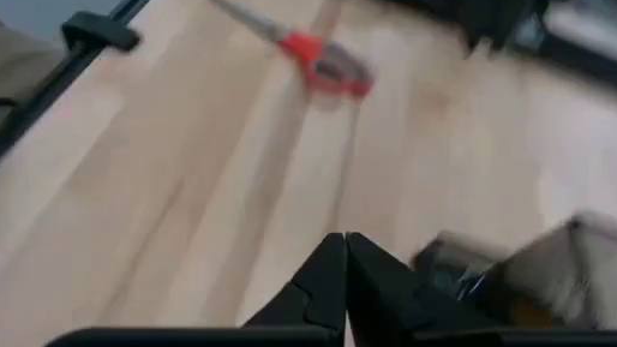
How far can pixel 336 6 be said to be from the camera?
1.488ft

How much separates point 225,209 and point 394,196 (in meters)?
0.138

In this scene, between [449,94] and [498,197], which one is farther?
[449,94]

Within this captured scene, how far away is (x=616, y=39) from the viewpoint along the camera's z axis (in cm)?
57.3

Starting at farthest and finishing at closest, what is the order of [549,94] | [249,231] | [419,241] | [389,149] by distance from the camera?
[549,94], [389,149], [419,241], [249,231]

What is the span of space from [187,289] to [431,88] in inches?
12.48

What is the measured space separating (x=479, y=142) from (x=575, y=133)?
0.475 feet

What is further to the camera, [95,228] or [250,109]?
[250,109]

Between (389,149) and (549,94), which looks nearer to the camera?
(389,149)

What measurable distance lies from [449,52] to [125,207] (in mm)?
393

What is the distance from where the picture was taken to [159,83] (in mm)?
318

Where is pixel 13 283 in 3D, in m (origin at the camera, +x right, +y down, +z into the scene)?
(-0.164, 0.061, 0.211)

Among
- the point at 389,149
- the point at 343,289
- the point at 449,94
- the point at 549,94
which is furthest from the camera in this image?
the point at 549,94

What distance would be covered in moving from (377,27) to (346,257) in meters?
0.417

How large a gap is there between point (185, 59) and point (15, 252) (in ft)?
0.656

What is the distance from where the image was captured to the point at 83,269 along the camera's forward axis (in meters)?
0.225

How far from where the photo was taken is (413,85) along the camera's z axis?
409 mm

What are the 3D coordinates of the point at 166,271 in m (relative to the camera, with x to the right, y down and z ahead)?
(-0.088, 0.061, 0.237)

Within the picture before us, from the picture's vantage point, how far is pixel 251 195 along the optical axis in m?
0.284

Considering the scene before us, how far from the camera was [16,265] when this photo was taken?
216mm

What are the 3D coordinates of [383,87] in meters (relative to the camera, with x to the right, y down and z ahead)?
(0.075, -0.087, 0.394)

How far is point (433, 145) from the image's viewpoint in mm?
367

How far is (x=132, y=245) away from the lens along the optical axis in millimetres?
240
